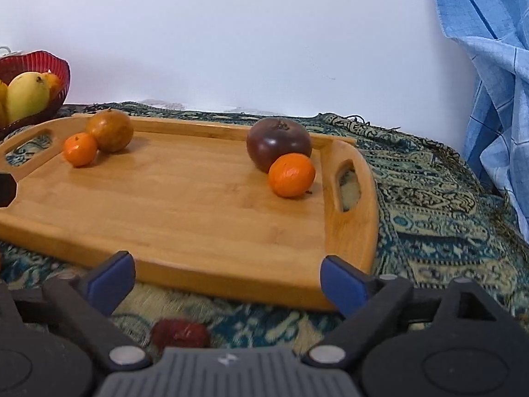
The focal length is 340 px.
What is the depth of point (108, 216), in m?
0.260
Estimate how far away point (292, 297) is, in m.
0.182
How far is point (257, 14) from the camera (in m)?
0.581
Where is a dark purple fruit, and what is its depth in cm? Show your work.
Pixel: (272, 137)
Opposite edges: (248, 152), (306, 129)
Apparent span = sqrt((306 - 248)**2 + (152 - 129)**2) = 62 px
Real span ~ 6.1 cm
Distance = focal length * real span / apparent span = 340 * 6.1 / 62 = 33.5 cm
